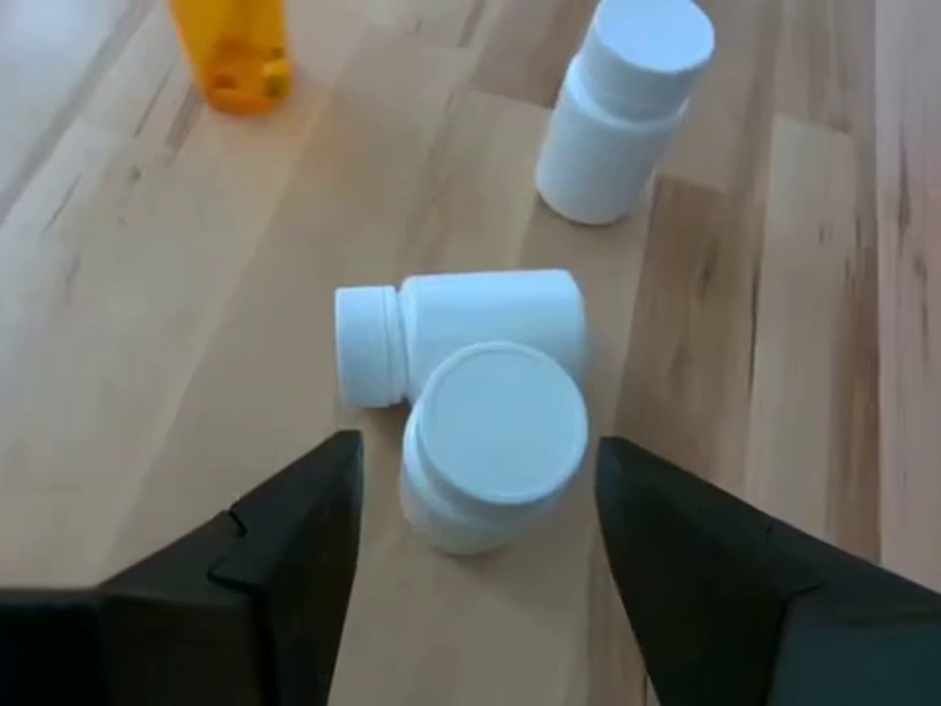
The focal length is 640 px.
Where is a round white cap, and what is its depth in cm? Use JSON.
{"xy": [483, 446], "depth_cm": 12.8}
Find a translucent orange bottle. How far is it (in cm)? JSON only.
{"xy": [236, 48], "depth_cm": 22.5}
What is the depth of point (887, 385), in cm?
21.8
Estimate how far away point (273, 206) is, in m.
0.231
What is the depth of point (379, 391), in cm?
17.9
